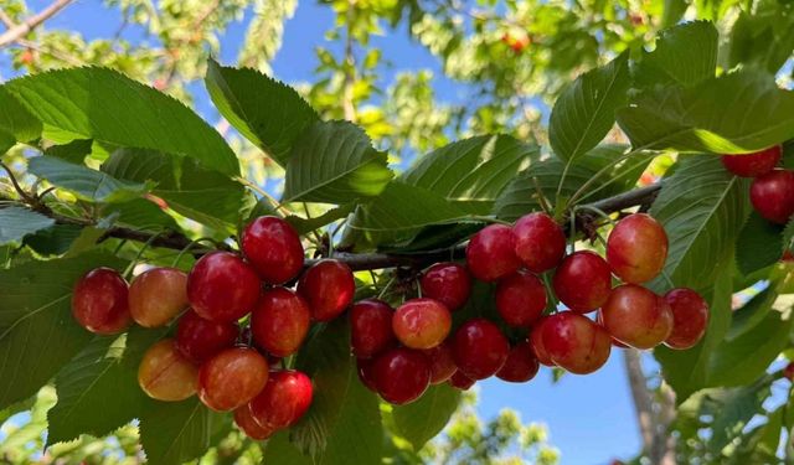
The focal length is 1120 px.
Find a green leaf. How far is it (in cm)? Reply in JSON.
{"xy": [119, 115], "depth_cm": 35.3}
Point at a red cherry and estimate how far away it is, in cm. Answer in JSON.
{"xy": [222, 287], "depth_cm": 33.1}
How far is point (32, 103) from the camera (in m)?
0.351
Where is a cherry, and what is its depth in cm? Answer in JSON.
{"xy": [232, 378], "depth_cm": 33.4}
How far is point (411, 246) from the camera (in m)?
0.384
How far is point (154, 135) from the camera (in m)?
0.355
